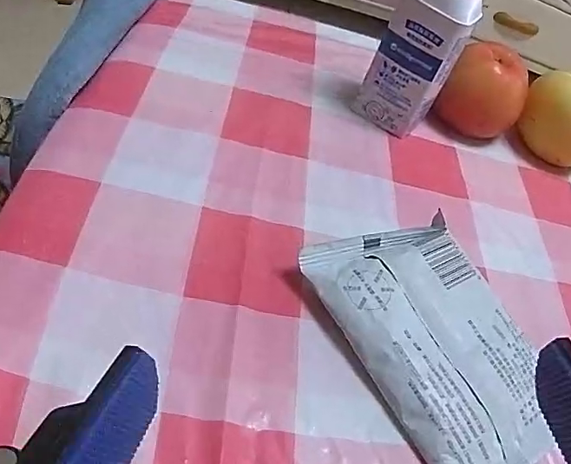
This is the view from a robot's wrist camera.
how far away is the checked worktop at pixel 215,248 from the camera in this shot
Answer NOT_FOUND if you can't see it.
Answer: 26.1 cm
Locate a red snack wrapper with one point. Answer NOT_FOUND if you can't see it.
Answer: NOT_FOUND
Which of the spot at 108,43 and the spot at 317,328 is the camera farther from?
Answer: the spot at 108,43
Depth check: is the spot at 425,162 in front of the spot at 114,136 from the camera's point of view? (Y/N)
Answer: N
